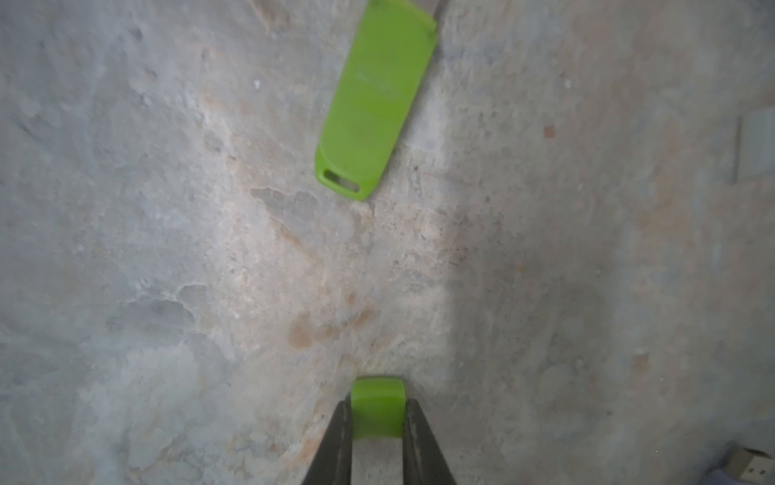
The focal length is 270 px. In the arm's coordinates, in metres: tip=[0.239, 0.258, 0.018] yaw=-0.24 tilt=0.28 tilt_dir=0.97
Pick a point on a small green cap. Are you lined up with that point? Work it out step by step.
Small green cap: at (378, 397)
Going straight down, the gripper lands at: (378, 411)
Error right in the image ≈ -0.001 m
Error up in the image ≈ 0.010 m
Image right, in the arm's axes = (cos(yaw), sin(yaw)) = (cos(-0.24), sin(-0.24)) = (0.971, -0.238)
Image up, in the arm's axes = (-sin(yaw), cos(yaw)) = (0.238, 0.971)
Move = error right * image right + error up * image up = -0.001 * (0.971, -0.238) + 0.010 * (0.238, 0.971) = (0.001, 0.010) m
Target = tip + move = (0.239, 0.258) + (0.001, 0.010) = (0.240, 0.268) m
Length of the move = sqrt(0.001^2 + 0.010^2) = 0.010 m
Lined up (within 0.02 m)? 0.010 < 0.02, so yes
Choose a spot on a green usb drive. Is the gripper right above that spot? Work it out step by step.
Green usb drive: at (376, 95)
Going straight down, the gripper lands at: (378, 411)
Error right in the image ≈ -0.002 m
Error up in the image ≈ 0.092 m
Image right, in the arm's axes = (cos(yaw), sin(yaw)) = (cos(-0.24), sin(-0.24)) = (0.971, -0.238)
Image up, in the arm's axes = (-sin(yaw), cos(yaw)) = (0.238, 0.971)
Move = error right * image right + error up * image up = -0.002 * (0.971, -0.238) + 0.092 * (0.238, 0.971) = (0.020, 0.090) m
Target = tip + move = (0.239, 0.258) + (0.020, 0.090) = (0.259, 0.348) m
Length of the move = sqrt(0.020^2 + 0.090^2) = 0.092 m
Lined up (within 0.02 m)? 0.092 >= 0.02, so no
